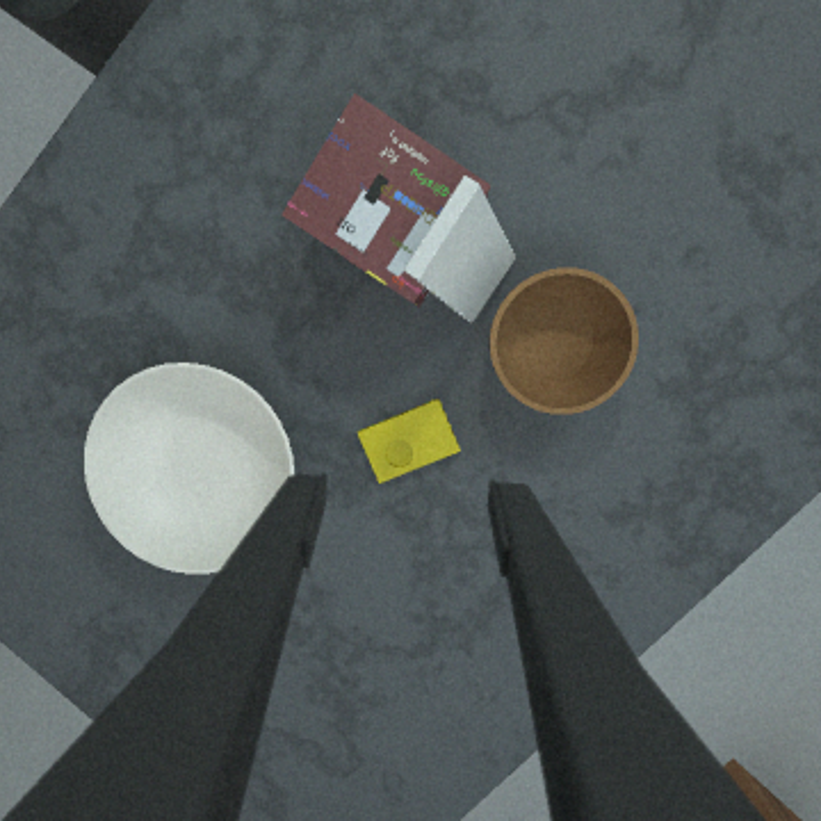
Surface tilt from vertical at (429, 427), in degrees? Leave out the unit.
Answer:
90
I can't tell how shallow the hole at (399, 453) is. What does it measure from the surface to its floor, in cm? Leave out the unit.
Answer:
0.6
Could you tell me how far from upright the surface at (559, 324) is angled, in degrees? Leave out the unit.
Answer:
90
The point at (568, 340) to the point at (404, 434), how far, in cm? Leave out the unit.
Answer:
14.8
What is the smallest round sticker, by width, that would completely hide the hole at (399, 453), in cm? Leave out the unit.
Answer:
2.3
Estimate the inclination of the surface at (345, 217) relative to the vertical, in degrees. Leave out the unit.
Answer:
90
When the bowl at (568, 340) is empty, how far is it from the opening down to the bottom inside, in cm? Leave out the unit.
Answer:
4.7
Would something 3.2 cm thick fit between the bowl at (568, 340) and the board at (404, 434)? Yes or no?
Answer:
yes
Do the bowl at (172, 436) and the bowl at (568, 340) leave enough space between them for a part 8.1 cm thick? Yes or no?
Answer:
yes
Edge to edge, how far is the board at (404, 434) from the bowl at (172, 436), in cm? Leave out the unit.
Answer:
5.7
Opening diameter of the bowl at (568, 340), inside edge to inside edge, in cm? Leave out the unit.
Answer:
9.4
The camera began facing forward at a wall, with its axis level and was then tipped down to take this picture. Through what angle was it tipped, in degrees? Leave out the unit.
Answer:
81
